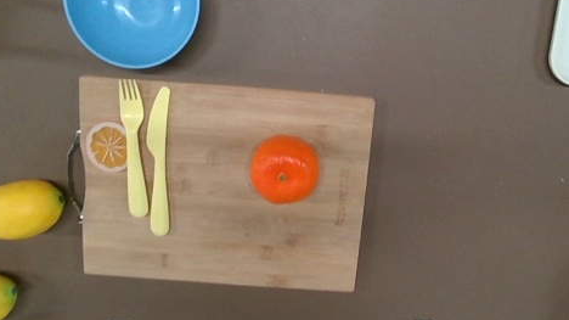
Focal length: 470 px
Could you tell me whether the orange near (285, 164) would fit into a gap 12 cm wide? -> yes
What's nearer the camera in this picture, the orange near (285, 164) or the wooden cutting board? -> the orange
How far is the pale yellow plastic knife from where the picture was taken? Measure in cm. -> 52.9 cm
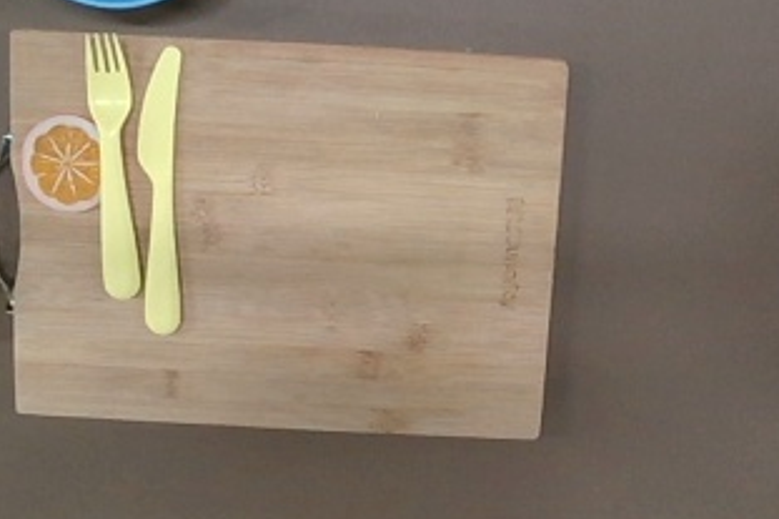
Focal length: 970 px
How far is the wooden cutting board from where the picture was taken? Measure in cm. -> 58.7 cm
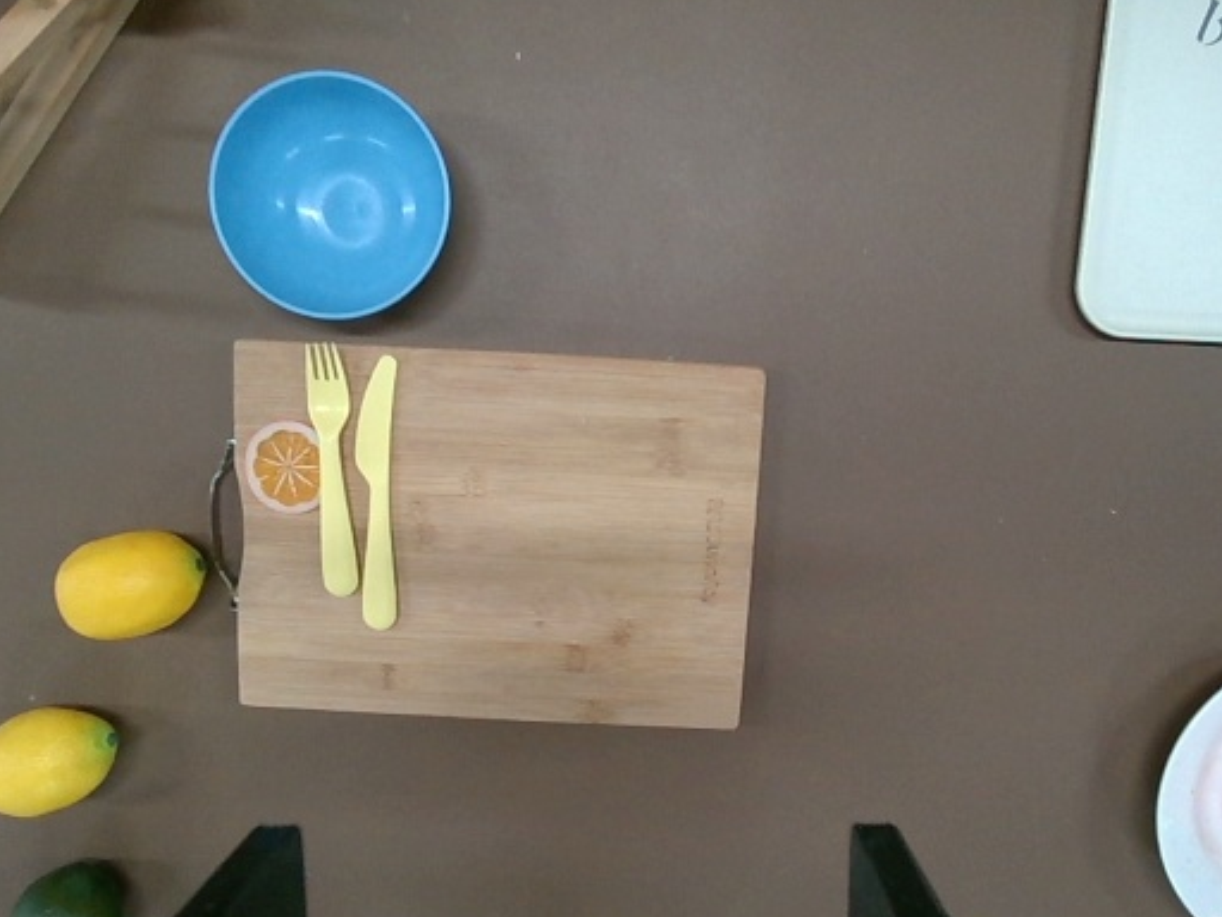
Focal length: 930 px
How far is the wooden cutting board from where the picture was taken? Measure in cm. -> 58.8 cm
